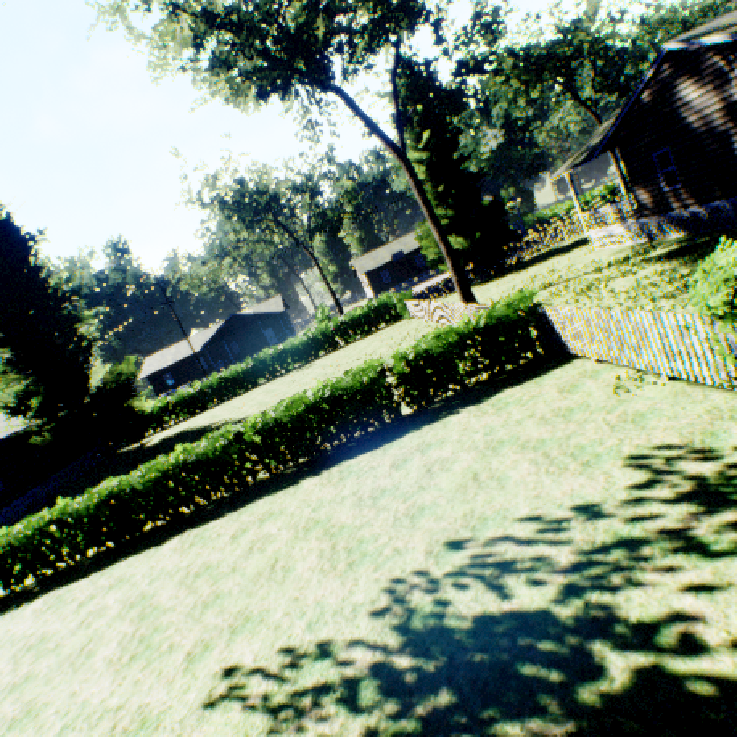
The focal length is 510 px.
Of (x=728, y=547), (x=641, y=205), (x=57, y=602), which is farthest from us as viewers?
(x=641, y=205)

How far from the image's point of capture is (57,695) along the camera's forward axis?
7.79 metres

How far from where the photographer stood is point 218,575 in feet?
31.9

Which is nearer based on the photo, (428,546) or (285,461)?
(428,546)

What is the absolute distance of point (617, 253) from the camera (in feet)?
84.4

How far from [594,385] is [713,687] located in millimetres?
7602

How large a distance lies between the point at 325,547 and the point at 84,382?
26642mm

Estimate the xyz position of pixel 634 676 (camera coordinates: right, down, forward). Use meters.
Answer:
(2.28, 2.67, 4.49)

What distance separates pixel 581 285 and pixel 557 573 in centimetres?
1801

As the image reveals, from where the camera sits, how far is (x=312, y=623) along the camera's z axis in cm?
700

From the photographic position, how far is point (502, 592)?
6.14 m

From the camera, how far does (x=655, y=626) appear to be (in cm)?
491

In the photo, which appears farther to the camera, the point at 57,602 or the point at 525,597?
the point at 57,602

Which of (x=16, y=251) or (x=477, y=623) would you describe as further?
(x=16, y=251)

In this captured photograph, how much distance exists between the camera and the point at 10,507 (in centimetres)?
2603

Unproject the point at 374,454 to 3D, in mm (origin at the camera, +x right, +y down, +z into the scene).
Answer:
(103, 2170, 12753)

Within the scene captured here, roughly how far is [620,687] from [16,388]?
1264 inches

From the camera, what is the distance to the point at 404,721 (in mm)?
4888

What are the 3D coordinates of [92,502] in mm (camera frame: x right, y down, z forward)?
(-7809, 3807, 13718)

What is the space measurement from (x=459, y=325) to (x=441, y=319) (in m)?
13.0

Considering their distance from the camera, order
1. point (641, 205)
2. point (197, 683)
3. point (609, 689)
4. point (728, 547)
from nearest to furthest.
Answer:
1. point (609, 689)
2. point (728, 547)
3. point (197, 683)
4. point (641, 205)

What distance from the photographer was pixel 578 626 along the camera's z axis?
5235 millimetres

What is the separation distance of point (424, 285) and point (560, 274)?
122ft
